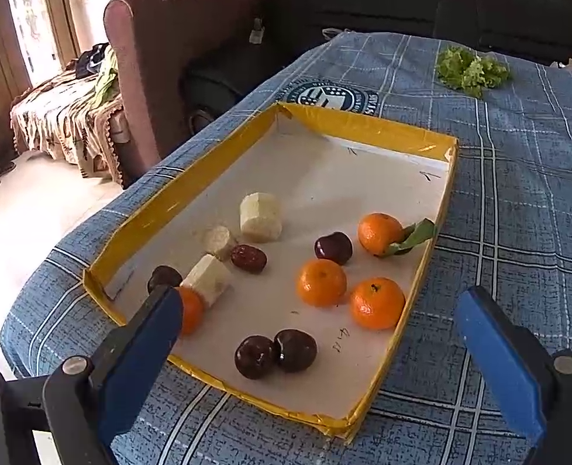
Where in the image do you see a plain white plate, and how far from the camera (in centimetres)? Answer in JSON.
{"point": null, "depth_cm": null}
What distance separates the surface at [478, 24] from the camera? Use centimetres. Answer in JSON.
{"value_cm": 118.5}
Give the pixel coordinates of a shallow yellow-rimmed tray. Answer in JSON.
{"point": [369, 129]}
